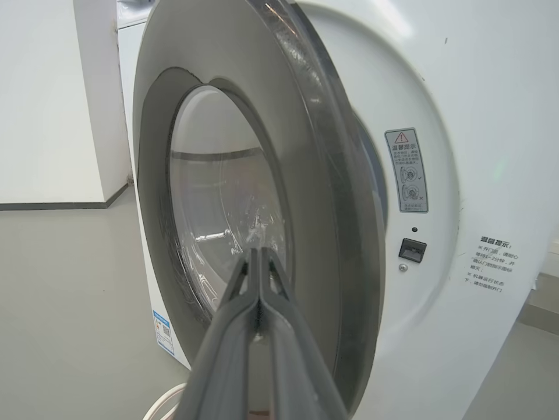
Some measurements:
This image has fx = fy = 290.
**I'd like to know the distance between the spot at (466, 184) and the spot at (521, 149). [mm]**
Approx. 42 mm

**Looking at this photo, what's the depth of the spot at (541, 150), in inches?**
Approx. 8.6 in

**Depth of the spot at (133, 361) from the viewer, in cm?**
Approx. 65.6 cm

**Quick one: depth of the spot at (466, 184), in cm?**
Approx. 25.0 cm

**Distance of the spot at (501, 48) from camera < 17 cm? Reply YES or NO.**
NO

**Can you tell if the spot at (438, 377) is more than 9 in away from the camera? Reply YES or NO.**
YES

